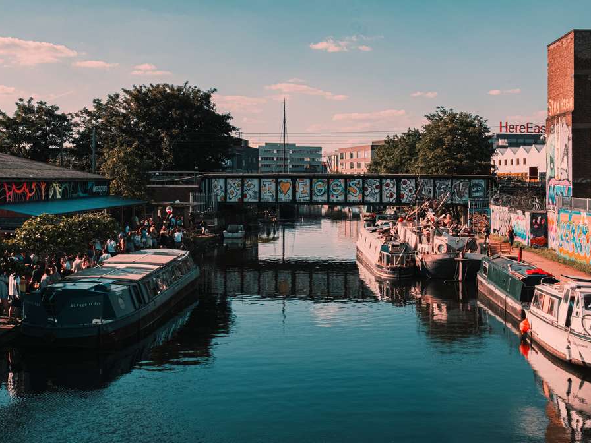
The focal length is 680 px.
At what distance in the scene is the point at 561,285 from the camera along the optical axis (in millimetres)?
31080

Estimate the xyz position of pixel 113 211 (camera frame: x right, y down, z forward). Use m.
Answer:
(-17.53, -0.92, 64.36)

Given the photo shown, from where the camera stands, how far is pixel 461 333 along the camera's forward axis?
32518 millimetres

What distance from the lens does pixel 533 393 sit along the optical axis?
23.3 metres

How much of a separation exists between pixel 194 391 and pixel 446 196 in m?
52.5

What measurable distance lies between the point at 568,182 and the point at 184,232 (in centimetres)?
3448

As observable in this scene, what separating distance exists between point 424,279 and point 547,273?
14910mm

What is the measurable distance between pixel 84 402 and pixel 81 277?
31.7 ft

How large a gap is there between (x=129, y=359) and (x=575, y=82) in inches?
1778

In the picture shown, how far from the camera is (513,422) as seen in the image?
20.5 meters

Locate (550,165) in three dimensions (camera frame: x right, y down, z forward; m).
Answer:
(22.63, -5.03, 62.12)

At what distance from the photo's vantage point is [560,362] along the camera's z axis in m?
26.9

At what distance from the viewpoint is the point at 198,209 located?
256 ft

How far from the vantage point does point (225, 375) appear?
24770 mm

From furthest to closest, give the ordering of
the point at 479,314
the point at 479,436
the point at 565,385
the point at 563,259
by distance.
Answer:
the point at 563,259 → the point at 479,314 → the point at 565,385 → the point at 479,436

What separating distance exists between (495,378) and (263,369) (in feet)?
27.6

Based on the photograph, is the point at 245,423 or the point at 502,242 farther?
the point at 502,242

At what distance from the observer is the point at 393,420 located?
20347mm

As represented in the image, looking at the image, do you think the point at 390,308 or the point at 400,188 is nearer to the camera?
the point at 390,308

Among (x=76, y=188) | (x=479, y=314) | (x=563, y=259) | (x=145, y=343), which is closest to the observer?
(x=145, y=343)

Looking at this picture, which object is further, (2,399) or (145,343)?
(145,343)

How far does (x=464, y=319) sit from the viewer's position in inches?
1421

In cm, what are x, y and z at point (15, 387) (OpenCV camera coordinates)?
(-953, 565, 2248)
